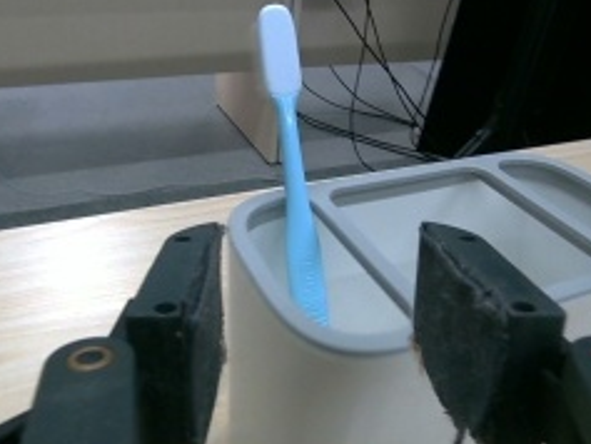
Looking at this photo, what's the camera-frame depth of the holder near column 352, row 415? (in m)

It's 0.141 meters away.

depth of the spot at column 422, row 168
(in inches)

The spot at column 422, row 168 sits about 8.3 inches away.

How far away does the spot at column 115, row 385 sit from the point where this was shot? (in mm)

That's 61 millimeters.

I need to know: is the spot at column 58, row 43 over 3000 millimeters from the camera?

no

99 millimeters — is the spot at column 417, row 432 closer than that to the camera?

no

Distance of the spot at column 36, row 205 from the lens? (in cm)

About 150.6 centimeters.

